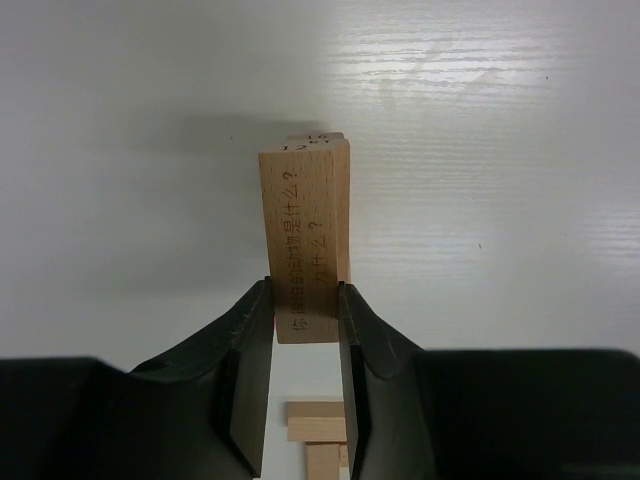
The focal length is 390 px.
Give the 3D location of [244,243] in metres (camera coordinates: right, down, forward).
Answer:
(-0.045, 0.002, 0.224)

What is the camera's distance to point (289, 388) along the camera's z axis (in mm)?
273

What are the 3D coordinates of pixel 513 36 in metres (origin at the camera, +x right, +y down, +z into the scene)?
(0.090, -0.097, 0.184)

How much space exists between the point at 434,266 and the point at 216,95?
0.505ft

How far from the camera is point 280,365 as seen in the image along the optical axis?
0.865 feet

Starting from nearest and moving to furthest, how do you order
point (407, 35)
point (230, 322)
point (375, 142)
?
1. point (230, 322)
2. point (407, 35)
3. point (375, 142)

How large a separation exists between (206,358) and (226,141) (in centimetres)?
14.5

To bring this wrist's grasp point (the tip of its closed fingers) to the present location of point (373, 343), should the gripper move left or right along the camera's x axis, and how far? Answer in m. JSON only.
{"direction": "right", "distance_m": 0.018}

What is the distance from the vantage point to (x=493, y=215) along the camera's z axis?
0.733 feet

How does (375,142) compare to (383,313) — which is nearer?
(375,142)

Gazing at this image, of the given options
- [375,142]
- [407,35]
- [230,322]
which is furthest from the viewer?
[375,142]

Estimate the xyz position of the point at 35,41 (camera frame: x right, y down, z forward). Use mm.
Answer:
(-131, -90, 177)

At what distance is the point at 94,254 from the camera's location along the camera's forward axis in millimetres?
223

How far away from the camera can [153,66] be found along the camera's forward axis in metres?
0.183

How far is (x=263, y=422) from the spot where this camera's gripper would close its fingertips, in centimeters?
4.9

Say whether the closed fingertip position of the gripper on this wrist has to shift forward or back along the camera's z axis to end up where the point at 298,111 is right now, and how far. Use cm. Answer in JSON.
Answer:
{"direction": "forward", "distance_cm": 4.6}

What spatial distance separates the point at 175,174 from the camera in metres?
0.205

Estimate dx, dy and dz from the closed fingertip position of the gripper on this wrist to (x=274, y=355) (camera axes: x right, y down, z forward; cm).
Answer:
(-2.6, 5.8, 11.0)

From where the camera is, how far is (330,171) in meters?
0.122

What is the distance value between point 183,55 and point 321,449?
10.47 inches

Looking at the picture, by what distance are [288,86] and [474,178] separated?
110mm

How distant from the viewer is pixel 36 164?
0.656ft

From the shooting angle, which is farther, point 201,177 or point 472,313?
point 472,313

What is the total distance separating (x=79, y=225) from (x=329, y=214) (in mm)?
163

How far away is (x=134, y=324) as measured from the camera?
24.4cm

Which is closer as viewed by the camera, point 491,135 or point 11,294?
point 491,135

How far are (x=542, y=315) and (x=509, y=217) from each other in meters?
0.079
